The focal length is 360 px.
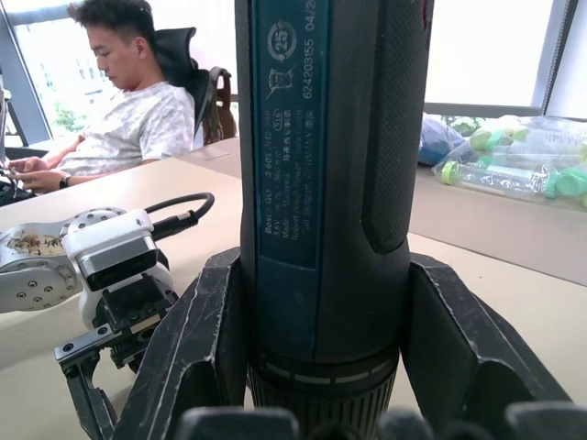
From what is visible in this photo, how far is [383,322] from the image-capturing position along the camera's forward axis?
73 mm

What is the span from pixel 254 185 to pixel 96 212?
232 millimetres

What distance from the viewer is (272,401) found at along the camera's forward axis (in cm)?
8.2

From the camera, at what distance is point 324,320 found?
70 millimetres

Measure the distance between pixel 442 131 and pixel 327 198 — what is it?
0.615 meters

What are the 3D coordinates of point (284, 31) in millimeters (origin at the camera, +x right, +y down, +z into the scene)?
(-1, -31, 59)

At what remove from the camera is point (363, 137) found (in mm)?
61

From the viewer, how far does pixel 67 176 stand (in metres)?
1.064

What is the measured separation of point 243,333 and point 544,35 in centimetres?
96.4

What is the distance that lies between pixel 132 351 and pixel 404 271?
20.3 cm

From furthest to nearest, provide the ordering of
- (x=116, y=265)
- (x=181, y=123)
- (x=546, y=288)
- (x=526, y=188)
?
(x=181, y=123), (x=526, y=188), (x=546, y=288), (x=116, y=265)

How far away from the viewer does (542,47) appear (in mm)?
766

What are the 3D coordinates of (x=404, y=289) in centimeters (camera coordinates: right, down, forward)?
(2.3, 1.5, 7.6)

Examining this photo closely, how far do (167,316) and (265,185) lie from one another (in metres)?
0.030

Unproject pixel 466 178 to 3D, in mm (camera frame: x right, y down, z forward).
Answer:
(249, -56, 515)

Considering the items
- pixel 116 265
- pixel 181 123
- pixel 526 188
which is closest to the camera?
pixel 116 265

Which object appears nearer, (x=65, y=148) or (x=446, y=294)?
(x=446, y=294)

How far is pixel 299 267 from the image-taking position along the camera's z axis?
0.068 metres

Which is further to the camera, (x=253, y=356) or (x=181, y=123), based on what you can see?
(x=181, y=123)

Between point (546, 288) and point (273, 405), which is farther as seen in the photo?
point (546, 288)

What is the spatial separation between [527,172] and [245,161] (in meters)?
0.527

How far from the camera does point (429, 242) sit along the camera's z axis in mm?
391

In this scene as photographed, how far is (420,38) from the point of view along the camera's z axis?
0.061 metres
